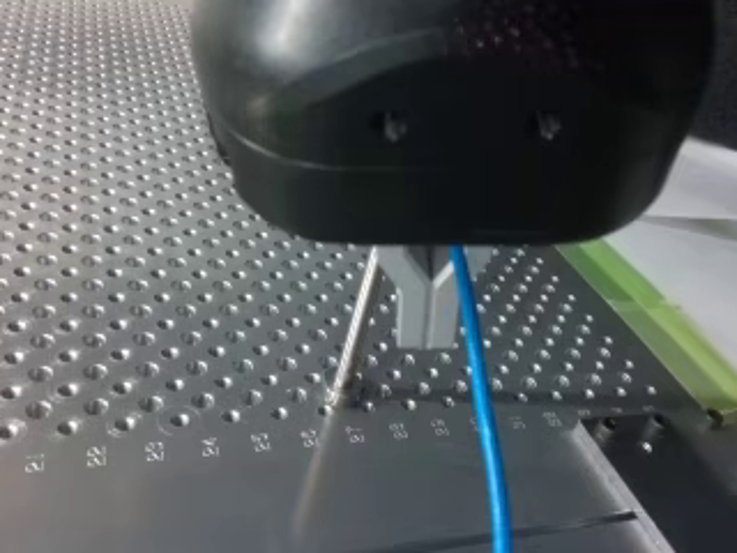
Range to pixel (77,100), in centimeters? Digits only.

49.5

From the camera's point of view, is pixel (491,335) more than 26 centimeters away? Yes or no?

Yes.

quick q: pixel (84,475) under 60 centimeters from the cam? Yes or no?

Yes.

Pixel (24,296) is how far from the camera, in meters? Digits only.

0.315

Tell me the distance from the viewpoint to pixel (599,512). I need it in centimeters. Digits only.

28.5

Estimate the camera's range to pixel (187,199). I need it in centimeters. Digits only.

41.8

